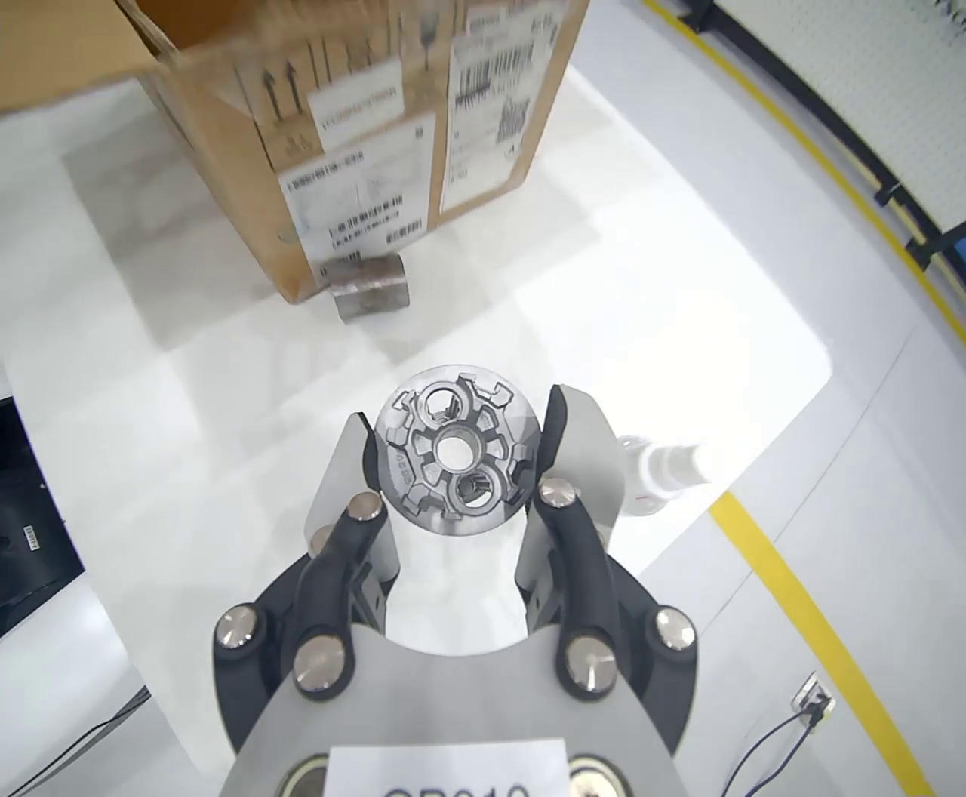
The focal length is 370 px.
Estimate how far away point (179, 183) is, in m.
0.283
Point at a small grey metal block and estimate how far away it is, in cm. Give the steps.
Position in the image: (370, 284)
Opposite edges: (331, 294), (405, 276)
Size in pixels = √((405 − 331)² + (294 − 276)²) = 76 px
Real size ≈ 5.1 cm
Depth = focal length × real size / size in pixels = 370 × 5.1 / 76 = 24.8 cm
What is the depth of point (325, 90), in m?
0.155
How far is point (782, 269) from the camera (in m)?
1.210
